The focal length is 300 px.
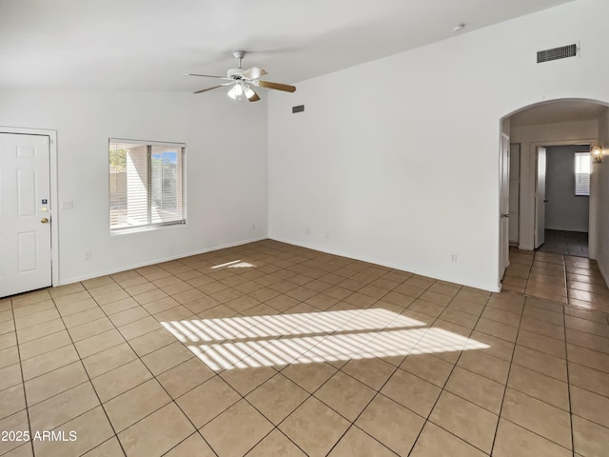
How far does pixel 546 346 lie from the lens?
2.81 meters

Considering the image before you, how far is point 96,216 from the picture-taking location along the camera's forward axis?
4691 millimetres

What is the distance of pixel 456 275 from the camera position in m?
4.43

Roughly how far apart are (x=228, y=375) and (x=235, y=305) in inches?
52.8

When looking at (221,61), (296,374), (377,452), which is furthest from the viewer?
(221,61)

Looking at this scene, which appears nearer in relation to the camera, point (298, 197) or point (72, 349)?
point (72, 349)

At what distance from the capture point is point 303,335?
3.05 metres

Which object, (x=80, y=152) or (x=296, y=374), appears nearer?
(x=296, y=374)

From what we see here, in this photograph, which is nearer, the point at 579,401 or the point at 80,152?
the point at 579,401

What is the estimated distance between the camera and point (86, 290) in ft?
13.8

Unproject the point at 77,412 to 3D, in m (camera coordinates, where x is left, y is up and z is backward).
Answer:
(1.53, -1.24, -2.05)

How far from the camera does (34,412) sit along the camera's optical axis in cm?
205

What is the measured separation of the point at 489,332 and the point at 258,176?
5392 mm

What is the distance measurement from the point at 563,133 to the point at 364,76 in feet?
13.9

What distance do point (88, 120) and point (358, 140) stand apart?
4216 millimetres

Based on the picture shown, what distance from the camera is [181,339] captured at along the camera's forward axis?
298 cm

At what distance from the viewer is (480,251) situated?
4168mm

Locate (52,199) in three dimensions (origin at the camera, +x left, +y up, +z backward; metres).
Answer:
(3.50, 0.40, -4.23)

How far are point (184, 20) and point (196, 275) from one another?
3408 mm

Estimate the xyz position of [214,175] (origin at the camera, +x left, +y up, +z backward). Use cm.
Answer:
(183, 108, -619)

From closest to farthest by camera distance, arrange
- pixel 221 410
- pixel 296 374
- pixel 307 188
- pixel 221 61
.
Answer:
pixel 221 410 < pixel 296 374 < pixel 221 61 < pixel 307 188

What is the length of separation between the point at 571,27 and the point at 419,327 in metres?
3.66

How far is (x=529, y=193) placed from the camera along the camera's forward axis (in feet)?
21.0
